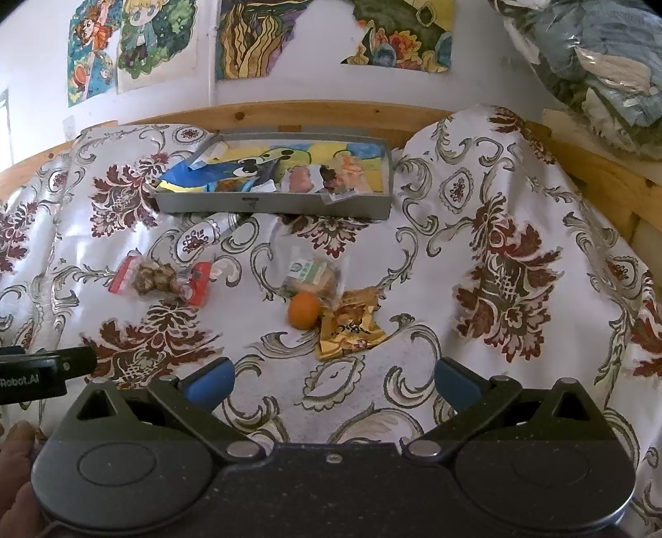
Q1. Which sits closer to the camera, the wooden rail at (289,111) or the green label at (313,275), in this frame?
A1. The green label is the nearer one.

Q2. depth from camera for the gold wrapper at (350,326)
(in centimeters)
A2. 28.8 centimeters from the camera.

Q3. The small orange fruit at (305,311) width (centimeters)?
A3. 3.3 centimeters wide.

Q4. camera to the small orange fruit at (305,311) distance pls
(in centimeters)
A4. Around 29.9 centimeters.

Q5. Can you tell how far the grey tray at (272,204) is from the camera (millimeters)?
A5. About 391 millimeters from the camera.

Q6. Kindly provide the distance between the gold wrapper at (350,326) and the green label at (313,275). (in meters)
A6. I get 0.079 meters.

